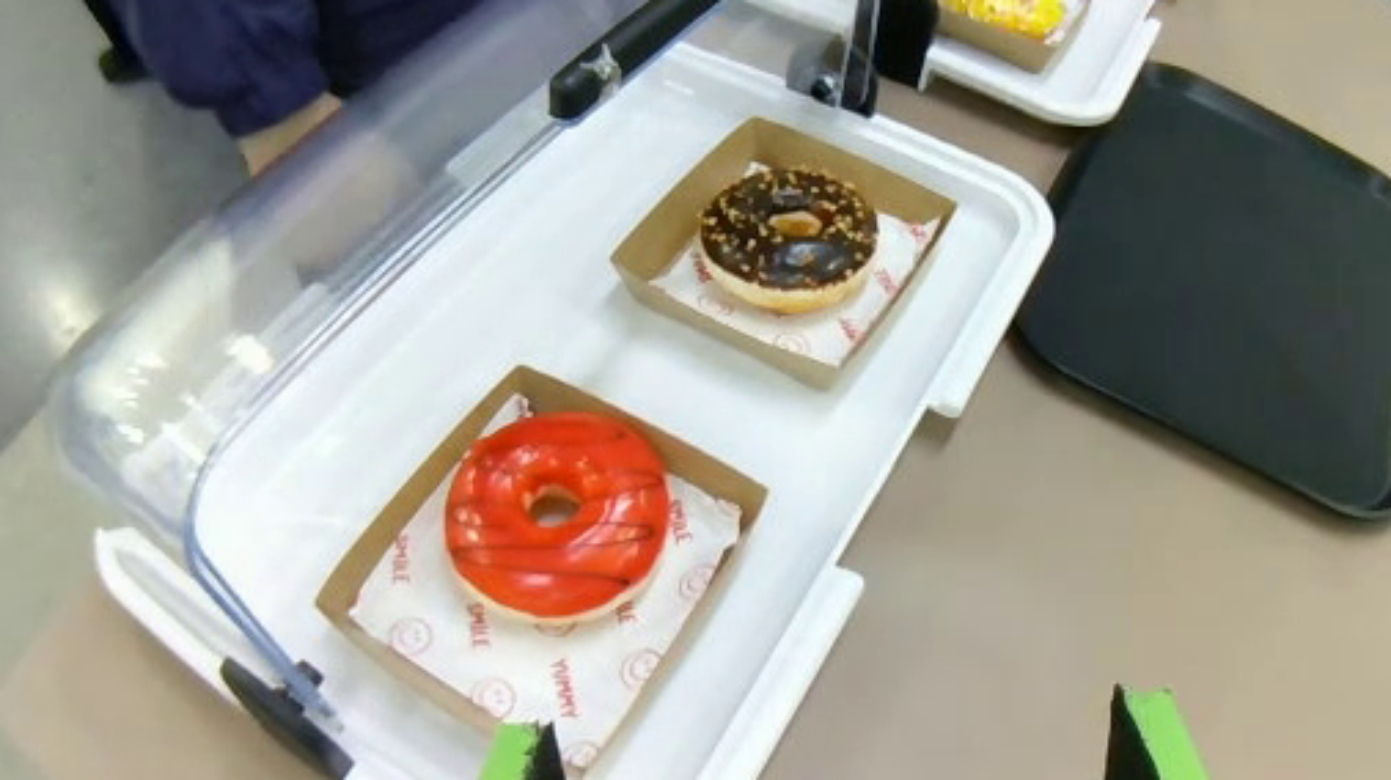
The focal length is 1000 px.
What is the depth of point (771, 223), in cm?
50.2
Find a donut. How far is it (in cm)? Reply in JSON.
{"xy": [556, 506], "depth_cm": 39.9}
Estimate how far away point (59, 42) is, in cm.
204.3
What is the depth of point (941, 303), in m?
0.51
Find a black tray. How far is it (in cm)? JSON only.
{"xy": [1230, 287], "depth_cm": 56.4}
